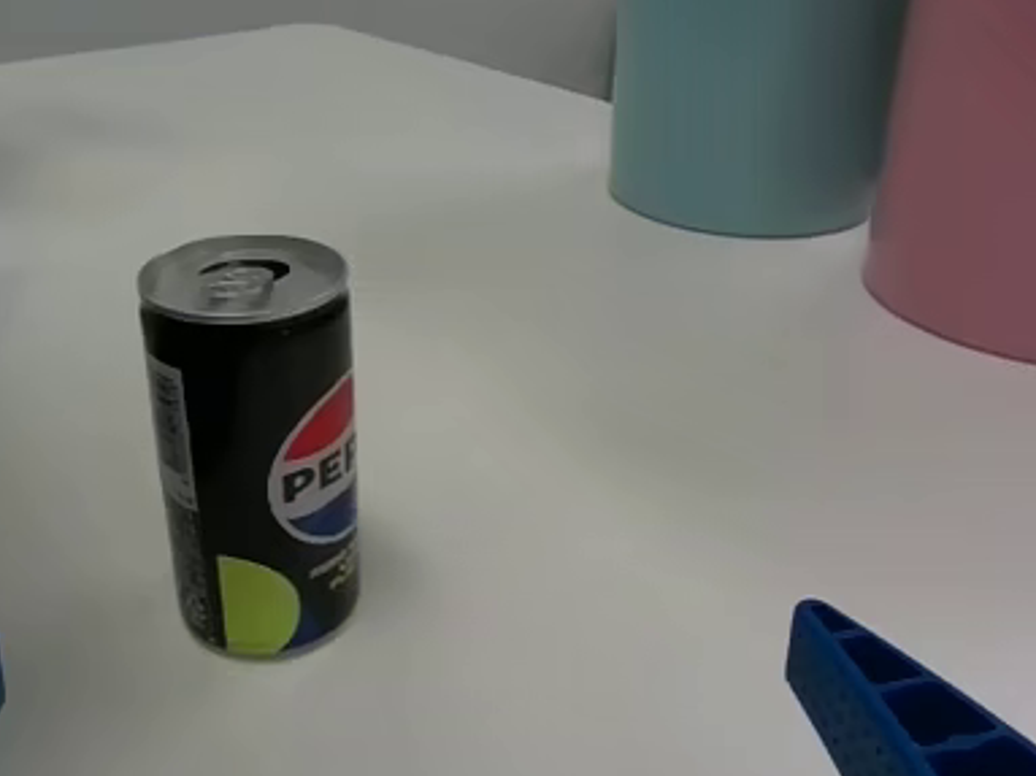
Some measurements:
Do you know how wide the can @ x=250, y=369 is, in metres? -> 0.050 m
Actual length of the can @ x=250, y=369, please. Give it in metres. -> 0.112 m
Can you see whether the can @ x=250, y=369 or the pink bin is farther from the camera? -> the pink bin
